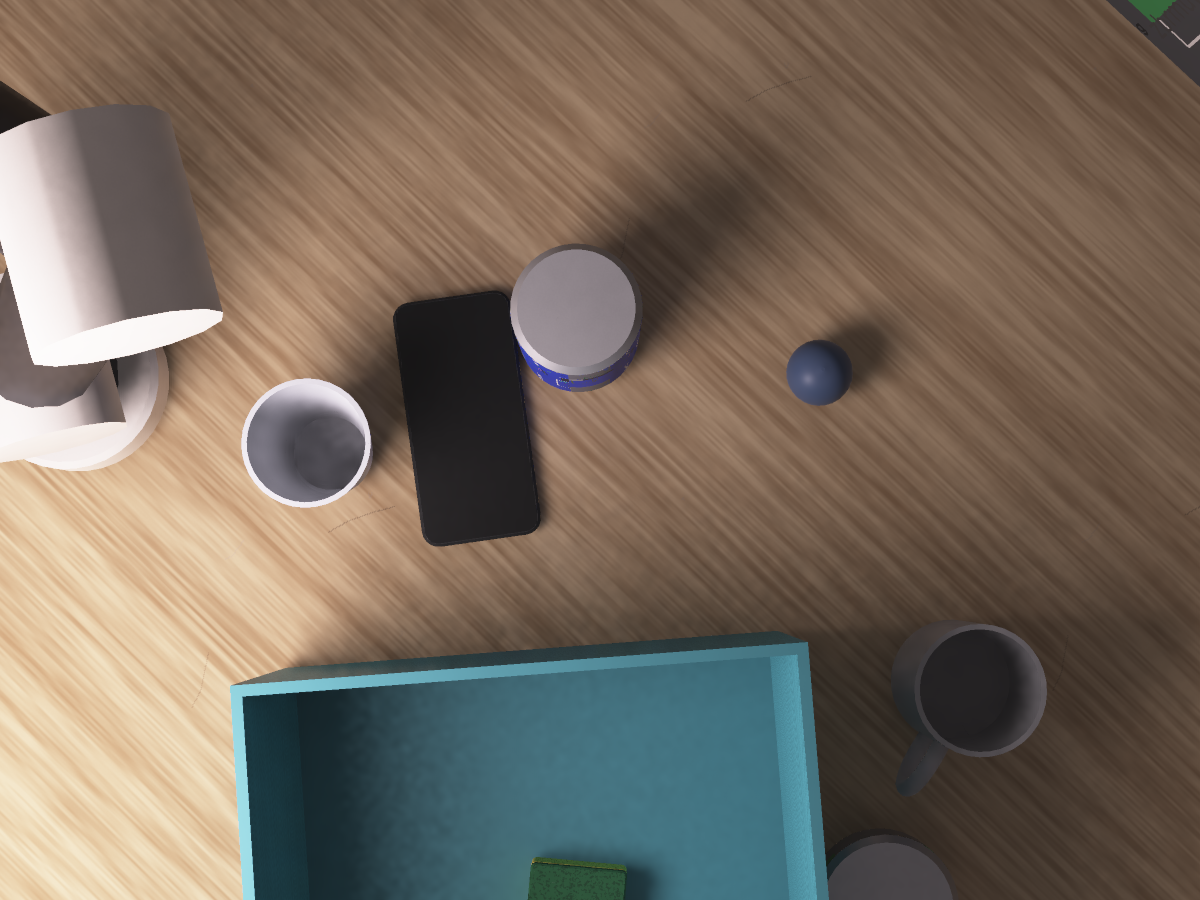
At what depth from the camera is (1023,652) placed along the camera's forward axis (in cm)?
106.4

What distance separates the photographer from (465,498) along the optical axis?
44.71 inches

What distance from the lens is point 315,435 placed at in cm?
114.2

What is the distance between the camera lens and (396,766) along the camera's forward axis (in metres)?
1.131

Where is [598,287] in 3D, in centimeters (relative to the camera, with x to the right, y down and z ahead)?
(-0.1, -9.0, 104.1)

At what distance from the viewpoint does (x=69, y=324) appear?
30.29 inches

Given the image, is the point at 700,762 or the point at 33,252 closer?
the point at 33,252

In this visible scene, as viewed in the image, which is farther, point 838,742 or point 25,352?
point 838,742

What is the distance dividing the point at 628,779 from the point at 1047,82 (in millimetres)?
500

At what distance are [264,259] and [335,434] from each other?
0.386 ft

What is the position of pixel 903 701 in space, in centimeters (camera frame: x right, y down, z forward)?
(17.8, 14.7, 109.6)

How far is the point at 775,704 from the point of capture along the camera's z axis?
3.678 feet

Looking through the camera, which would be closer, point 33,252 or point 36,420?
point 33,252

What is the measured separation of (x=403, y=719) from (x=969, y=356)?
0.410 metres

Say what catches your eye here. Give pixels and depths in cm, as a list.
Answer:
- mug [964, 695]: 113.2 cm
- cup [306, 443]: 114.2 cm

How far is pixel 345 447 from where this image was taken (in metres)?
1.142

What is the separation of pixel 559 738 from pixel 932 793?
8.98 inches

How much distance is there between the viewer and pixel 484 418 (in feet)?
3.735
